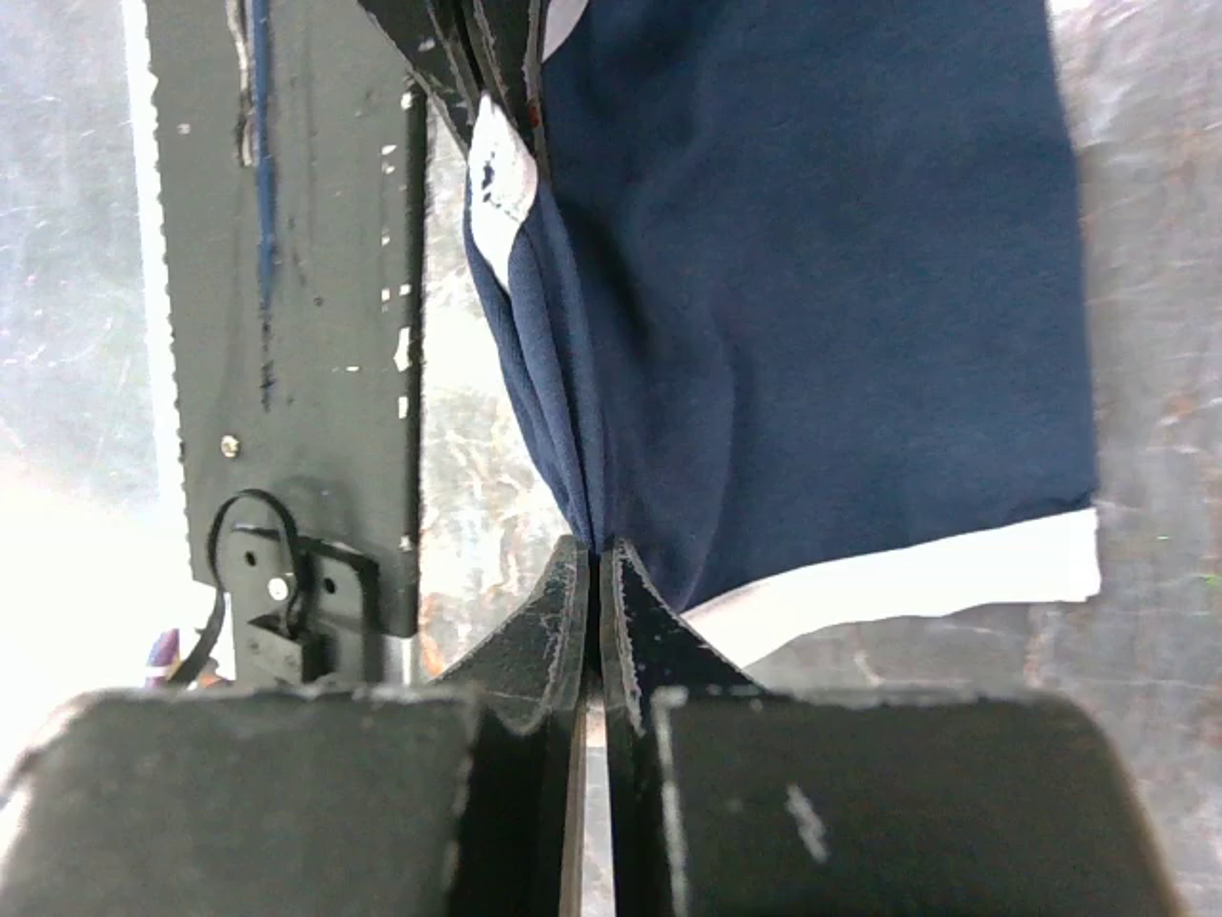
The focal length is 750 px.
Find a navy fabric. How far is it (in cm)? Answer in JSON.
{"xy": [791, 323], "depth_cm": 16.7}
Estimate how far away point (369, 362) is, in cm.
23.9
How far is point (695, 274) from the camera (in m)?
0.170
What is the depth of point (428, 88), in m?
0.135
